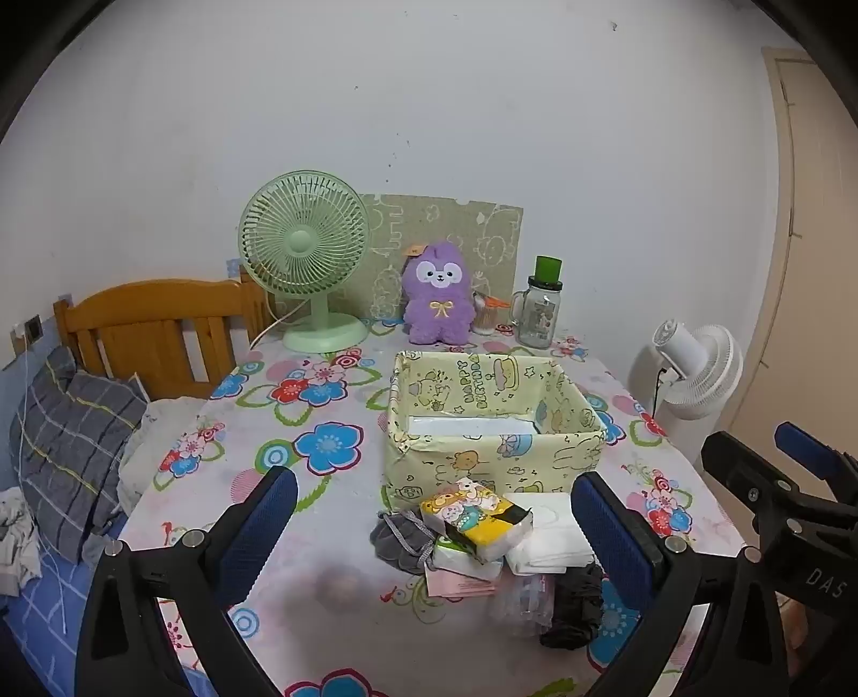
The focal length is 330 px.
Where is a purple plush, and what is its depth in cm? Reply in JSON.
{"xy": [436, 279], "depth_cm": 61.8}
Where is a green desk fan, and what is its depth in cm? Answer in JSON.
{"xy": [305, 226], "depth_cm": 42.8}
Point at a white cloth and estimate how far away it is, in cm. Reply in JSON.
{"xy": [555, 545], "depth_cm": 21.0}
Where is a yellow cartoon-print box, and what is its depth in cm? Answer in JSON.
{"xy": [531, 388], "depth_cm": 39.9}
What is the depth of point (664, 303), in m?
0.78
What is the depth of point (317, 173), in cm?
40.4
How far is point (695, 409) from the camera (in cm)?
64.0
